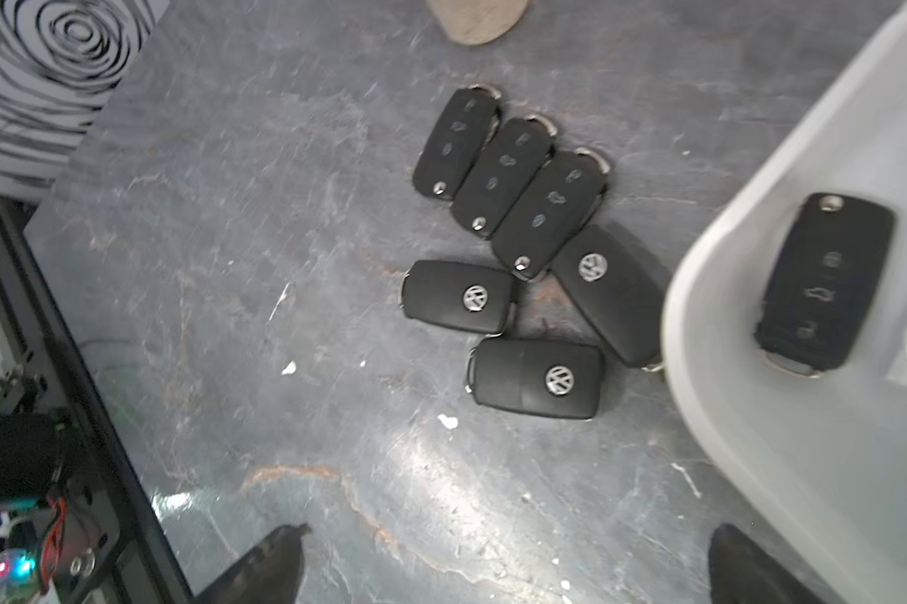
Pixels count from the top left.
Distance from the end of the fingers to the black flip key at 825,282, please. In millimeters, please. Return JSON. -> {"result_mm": 148}
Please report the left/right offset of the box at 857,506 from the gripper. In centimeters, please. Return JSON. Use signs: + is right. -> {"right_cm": 13.1}
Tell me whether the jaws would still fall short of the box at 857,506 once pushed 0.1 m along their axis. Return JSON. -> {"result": false}
